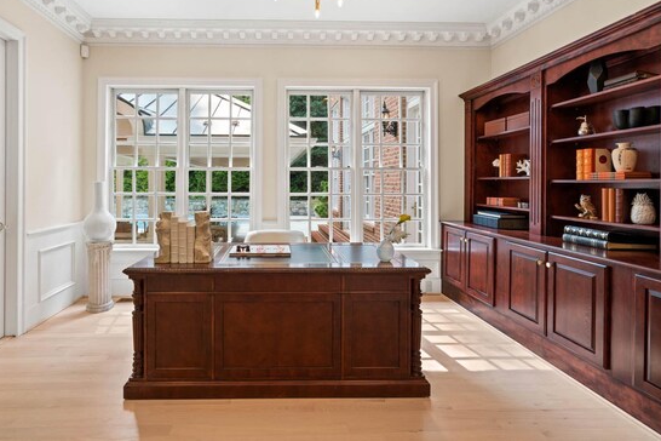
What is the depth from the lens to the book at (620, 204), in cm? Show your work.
Edges: (620, 188), (620, 223)
Physical size across the line of sight ≈ 24.9 cm
Size in the image = 223 − 188 = 35 px
Focal length ≈ 390 px
Depth = focal length × physical size ÷ size in the image = 390 × 24.9 ÷ 35 = 277.5 cm
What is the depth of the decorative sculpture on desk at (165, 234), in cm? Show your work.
Edges: (165, 211), (161, 264)
Physical size across the line of sight ≈ 33.7 cm
Size in the image = √((165 − 161)² + (264 − 211)²) = 53 px
Depth = focal length × physical size ÷ size in the image = 390 × 33.7 ÷ 53 = 248.0 cm
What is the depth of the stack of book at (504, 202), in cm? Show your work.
Edges: (485, 200), (519, 202)
Physical size across the line of sight ≈ 35.2 cm
Size in the image = √((519 − 485)² + (202 − 200)²) = 34 px
Depth = focal length × physical size ÷ size in the image = 390 × 35.2 ÷ 34 = 403.8 cm
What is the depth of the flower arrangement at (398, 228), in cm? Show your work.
Edges: (410, 215), (390, 242)
Physical size across the line of sight ≈ 22.0 cm
Size in the image = √((410 − 390)² + (242 − 215)²) = 34 px
Depth = focal length × physical size ÷ size in the image = 390 × 22.0 ÷ 34 = 252.4 cm
